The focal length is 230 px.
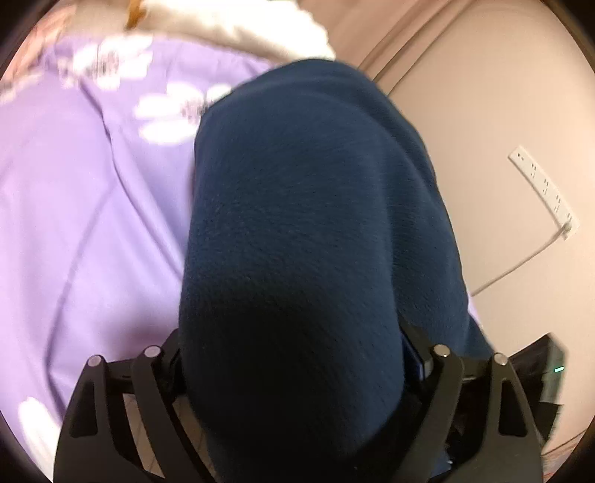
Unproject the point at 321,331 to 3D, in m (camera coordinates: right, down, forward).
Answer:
(0.006, 0.024, 0.060)

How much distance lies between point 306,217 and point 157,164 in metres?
0.184

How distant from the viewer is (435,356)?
0.063m

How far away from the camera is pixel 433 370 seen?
0.198 ft

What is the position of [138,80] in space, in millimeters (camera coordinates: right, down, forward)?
(-280, -284, 242)

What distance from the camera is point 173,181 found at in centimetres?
17.6

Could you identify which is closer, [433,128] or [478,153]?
[478,153]

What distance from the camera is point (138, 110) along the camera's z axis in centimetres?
21.2

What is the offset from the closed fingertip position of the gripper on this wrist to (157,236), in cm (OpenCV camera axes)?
(-10.1, -4.0, 1.0)

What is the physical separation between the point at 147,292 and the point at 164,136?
0.181 meters

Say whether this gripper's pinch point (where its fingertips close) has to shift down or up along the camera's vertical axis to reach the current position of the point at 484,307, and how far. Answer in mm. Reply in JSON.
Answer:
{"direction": "down", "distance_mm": 218}

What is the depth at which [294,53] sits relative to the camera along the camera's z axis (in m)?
0.349

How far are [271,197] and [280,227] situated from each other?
0.011 m

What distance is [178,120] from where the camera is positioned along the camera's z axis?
23.7cm

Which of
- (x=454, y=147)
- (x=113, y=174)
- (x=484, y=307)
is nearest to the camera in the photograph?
(x=113, y=174)

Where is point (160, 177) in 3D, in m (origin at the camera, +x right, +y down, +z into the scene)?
(-0.124, -0.059, 0.171)

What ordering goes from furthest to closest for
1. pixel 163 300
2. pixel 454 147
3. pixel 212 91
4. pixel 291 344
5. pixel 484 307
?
pixel 454 147, pixel 484 307, pixel 212 91, pixel 163 300, pixel 291 344

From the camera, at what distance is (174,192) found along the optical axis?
0.558ft

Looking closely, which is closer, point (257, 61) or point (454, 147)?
point (257, 61)

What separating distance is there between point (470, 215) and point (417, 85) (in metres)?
0.800

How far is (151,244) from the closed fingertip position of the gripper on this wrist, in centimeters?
10.9

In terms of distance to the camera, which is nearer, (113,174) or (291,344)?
(291,344)

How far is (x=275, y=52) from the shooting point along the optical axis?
33.8cm

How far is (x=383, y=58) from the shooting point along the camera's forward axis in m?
0.896

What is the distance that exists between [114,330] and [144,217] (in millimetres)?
86

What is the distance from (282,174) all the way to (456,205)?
3.302ft

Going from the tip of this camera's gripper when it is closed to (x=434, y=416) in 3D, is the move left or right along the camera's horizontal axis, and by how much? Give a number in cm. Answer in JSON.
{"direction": "right", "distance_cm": 3.7}
